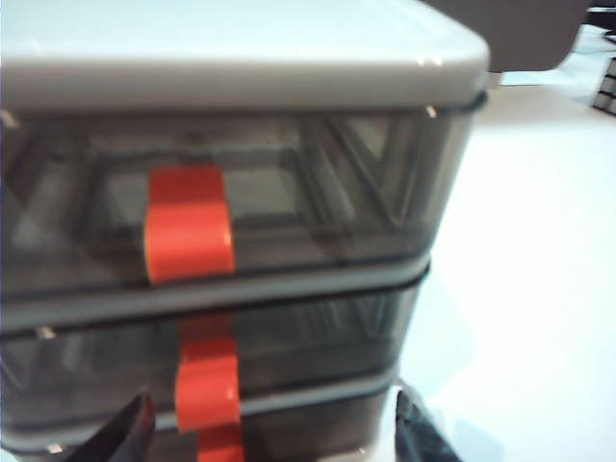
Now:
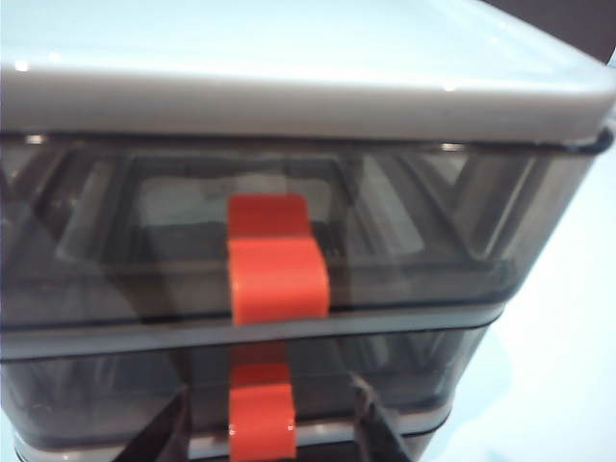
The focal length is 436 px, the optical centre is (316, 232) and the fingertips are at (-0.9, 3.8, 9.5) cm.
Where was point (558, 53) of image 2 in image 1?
[440, 27]
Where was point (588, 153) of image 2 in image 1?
[467, 113]
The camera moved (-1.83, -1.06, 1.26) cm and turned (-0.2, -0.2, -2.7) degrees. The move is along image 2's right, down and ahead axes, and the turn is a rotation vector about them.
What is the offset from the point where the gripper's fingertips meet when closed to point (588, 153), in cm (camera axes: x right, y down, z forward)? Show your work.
Match in image 1: (467, 113)
Lens distortion: small
Corrected for the turn = (467, 113) rotated by (0.2, 0.2, 2.7) degrees = (474, 119)
Parallax in x = 474 - 588 = -114 px
Pixels from centre = 474 - 316 = 158 px
Depth = (focal length * move right - pixels from centre * move ahead) / parallax = (436 * (-1.83) - 158 * 1.26) / (-114) = (-797.88 - 199.08) / (-114) = -996.96 / (-114) = 8.7 cm
Right of the camera = (x - centre x) * depth / focal length = (588 - 316) * 8.7 / 436 = 5.4 cm
Down from the camera = (y - centre y) * depth / focal length = (153 - 232) * 8.7 / 436 = -1.6 cm
Offset = (right, down, depth) - fingertips = (5.4, -1.6, 8.7) - (-0.9, 3.8, 9.5) = (6.3, -5.4, -0.8) cm
Would closing now pinch that exact spot? no
